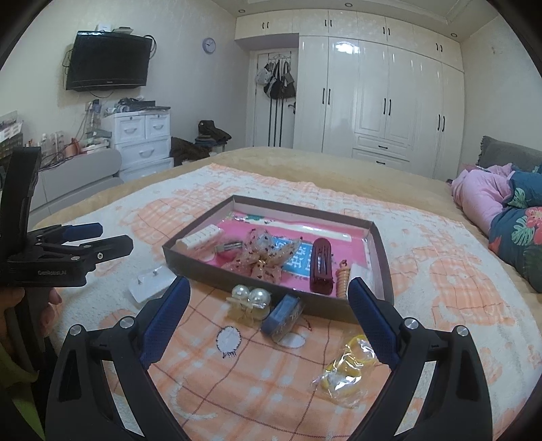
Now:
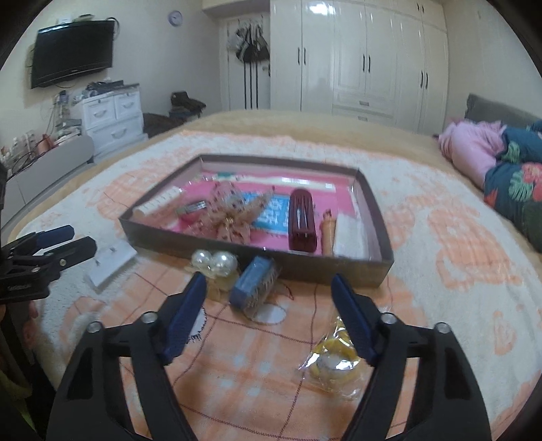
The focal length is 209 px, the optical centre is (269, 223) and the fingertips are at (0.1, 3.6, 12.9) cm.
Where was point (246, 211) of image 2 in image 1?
[278, 256]
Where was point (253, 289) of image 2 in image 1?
[283, 320]
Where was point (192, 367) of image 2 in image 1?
[228, 376]
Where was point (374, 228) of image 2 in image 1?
[381, 277]
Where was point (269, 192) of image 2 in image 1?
[298, 242]
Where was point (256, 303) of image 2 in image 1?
[282, 331]
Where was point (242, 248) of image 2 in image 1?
[274, 287]
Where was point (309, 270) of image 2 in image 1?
[326, 308]
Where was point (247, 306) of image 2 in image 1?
[276, 333]
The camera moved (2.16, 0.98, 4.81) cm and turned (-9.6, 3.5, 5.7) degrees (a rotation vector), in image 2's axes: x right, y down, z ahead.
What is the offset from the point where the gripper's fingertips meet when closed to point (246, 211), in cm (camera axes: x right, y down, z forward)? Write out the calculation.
In image 1: (278, 256)
Lens distortion: small
With the camera's turn undone = (278, 256) rotated by (9.6, -3.5, -5.7) degrees = (267, 220)
Shift in x = 267 - 246 = 21 px
Pixels from centre = 267 - 269 = -2 px
Depth = (focal length * move right - pixels from centre * move ahead) / shift = (209 * 2.16 - (-2) * 4.81) / 21 = (451.44 - (-9.62)) / 21 = 461.06 / 21 = 22.0 cm
Right of the camera = (x - centre x) * depth / focal length = (246 - 269) * 22.0 / 209 = -2.4 cm
Down from the camera = (y - centre y) * depth / focal length = (211 - 223) * 22.0 / 209 = -1.3 cm
Offset = (right, down, depth) - fingertips = (-2.4, -1.3, 22.0) - (0.1, 3.6, 12.9) = (-2.5, -4.9, 9.1) cm
Between the fingers? no
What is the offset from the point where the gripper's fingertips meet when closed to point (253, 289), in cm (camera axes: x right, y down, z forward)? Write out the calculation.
In image 1: (283, 320)
Lens distortion: too large to triangulate
Estimated depth: about 15.0 cm
Right of the camera: about -1.2 cm
Down from the camera: about 4.9 cm
Offset = (right, down, depth) - fingertips = (-1.2, 4.9, 15.0) - (0.1, 3.6, 12.9) = (-1.3, 1.3, 2.1) cm
Between the fingers? no
